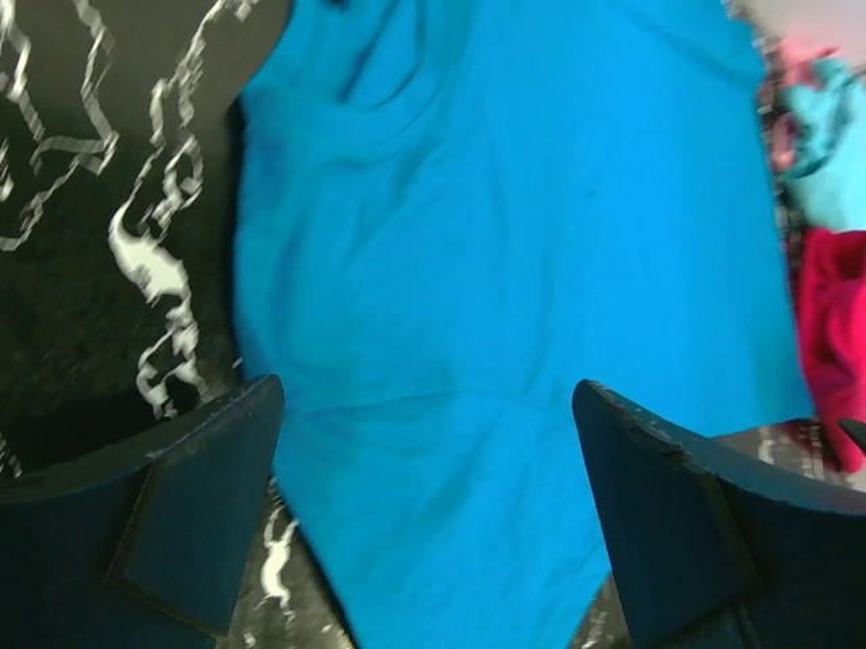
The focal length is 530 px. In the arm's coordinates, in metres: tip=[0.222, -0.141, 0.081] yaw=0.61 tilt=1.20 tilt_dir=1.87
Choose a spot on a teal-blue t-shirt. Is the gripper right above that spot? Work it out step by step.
Teal-blue t-shirt: pixel (506, 199)
Where the gripper would land: (312, 411)
Offset right in the image ~ 0.110 m
Offset up in the image ~ 0.126 m
Image right, in the arm's axes = (cos(yaw), sin(yaw)) = (cos(0.61), sin(0.61)) = (0.820, 0.573)
Image up, in the arm's axes = (-sin(yaw), cos(yaw)) = (-0.573, 0.820)
Move = offset right * image right + offset up * image up = 0.110 * (0.820, 0.573) + 0.126 * (-0.573, 0.820) = (0.018, 0.166) m
New position = tip + move = (0.222, -0.141) + (0.018, 0.166) = (0.240, 0.025) m
Distance to move = sqrt(0.018**2 + 0.166**2) = 0.167 m
Lined up (within 0.02 m)? 0.167 >= 0.02, so no
